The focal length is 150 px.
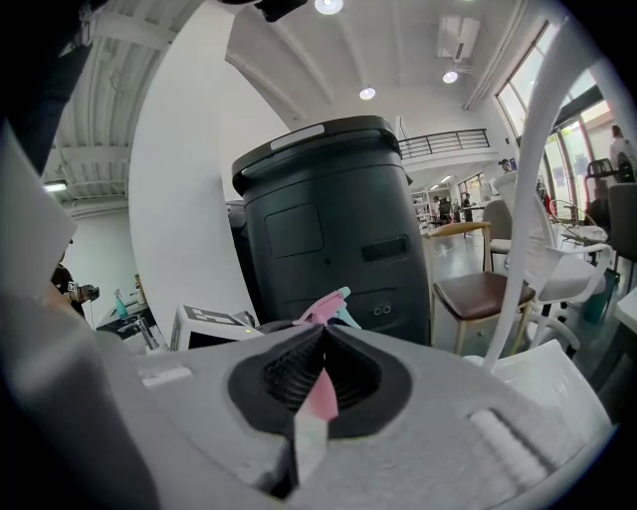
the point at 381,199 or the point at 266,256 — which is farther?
the point at 266,256

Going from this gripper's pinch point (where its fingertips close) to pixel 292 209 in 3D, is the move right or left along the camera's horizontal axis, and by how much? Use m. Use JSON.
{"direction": "left", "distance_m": 0.067}

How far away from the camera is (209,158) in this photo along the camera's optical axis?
323 millimetres

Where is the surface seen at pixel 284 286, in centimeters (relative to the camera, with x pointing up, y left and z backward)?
(-10.0, 10.6, -42.1)

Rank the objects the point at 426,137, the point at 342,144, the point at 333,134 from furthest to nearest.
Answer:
the point at 426,137 > the point at 342,144 > the point at 333,134

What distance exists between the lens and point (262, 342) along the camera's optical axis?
0.069 metres

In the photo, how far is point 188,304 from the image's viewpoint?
0.255 meters

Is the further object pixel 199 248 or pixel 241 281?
pixel 241 281

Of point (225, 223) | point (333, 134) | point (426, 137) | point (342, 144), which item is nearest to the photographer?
point (333, 134)

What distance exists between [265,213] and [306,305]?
283mm

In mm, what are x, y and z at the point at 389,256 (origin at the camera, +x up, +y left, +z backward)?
(-11, -170, -354)

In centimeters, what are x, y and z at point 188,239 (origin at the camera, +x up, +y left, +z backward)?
(2.8, 29.9, -27.5)

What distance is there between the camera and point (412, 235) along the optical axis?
0.351 m

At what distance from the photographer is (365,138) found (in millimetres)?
304

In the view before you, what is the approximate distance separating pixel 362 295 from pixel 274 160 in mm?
413

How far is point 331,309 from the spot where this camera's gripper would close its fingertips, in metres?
0.106

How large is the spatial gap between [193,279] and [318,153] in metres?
0.420

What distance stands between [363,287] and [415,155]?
236.71 inches

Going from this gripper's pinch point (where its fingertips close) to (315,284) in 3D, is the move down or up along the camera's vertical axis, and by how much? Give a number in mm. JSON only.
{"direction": "down", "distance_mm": 33}

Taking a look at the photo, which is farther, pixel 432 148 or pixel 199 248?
pixel 432 148

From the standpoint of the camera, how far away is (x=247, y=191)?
0.416m

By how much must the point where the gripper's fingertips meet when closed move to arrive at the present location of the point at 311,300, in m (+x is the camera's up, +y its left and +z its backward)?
(-0.081, 0.020, -0.298)

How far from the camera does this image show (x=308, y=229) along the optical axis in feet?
1.229

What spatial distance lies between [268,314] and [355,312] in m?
0.286

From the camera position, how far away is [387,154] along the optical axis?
333 millimetres

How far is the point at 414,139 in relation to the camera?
4.130 meters

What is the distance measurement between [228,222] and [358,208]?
35.1 centimetres
